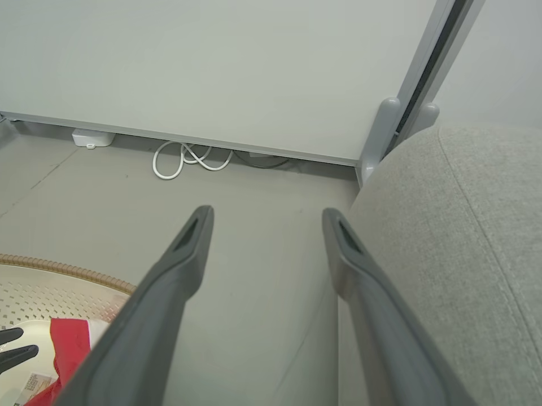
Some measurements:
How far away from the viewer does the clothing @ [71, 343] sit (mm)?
302
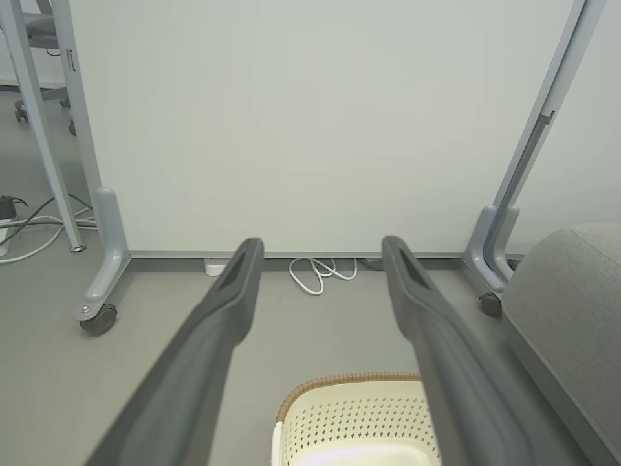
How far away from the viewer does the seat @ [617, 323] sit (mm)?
429
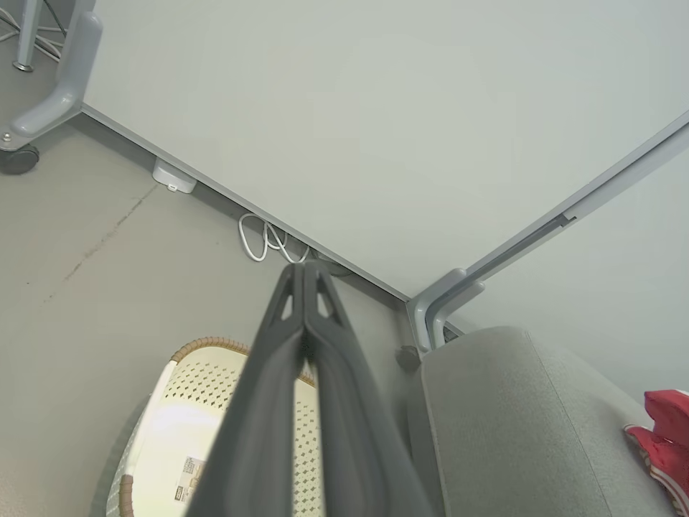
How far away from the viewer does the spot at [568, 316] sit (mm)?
1071
